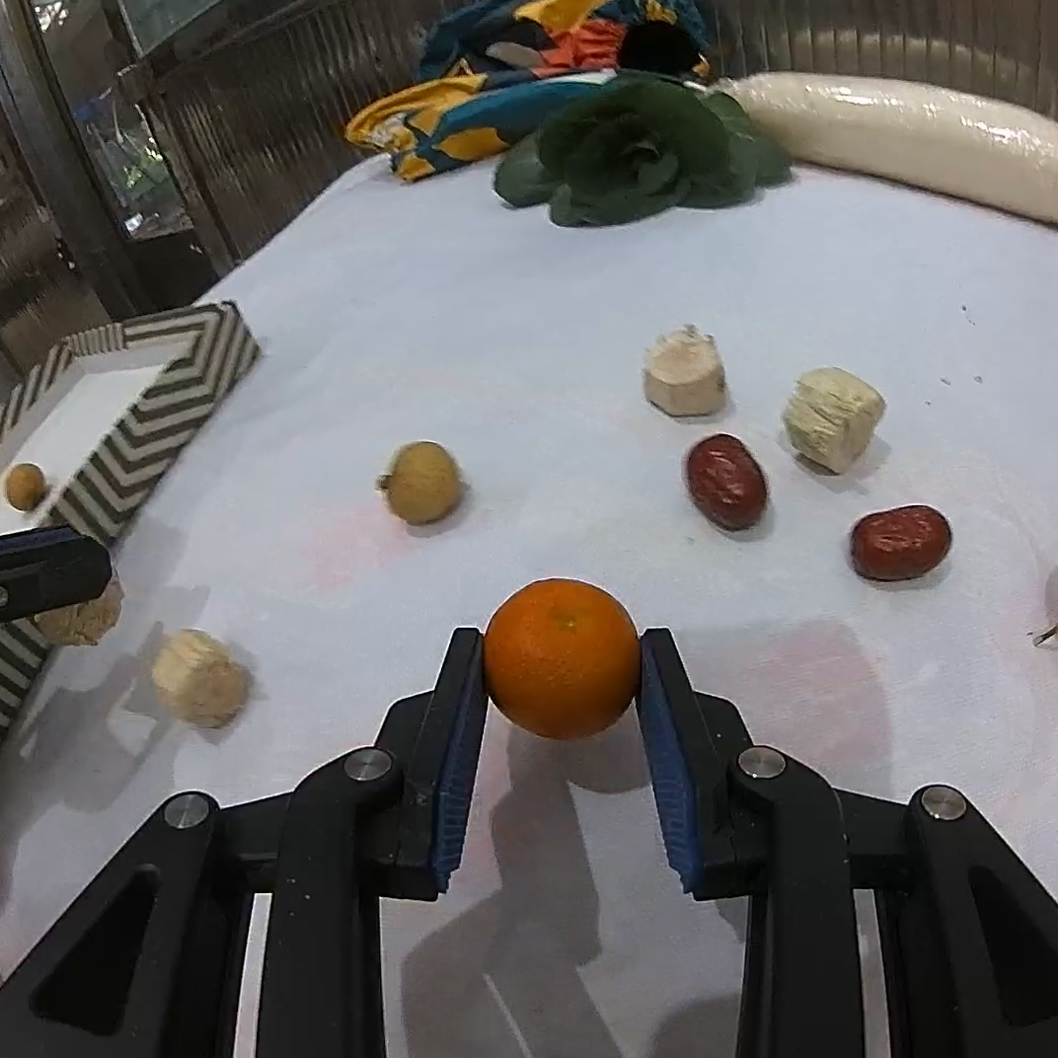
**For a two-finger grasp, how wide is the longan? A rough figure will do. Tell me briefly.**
Best guess: 25 mm.

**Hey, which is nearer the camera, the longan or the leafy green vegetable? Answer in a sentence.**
It's the longan.

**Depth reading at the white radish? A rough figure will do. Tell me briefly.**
260 mm or so.

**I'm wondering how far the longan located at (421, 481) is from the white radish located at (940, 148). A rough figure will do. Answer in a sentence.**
That's roughly 343 mm.

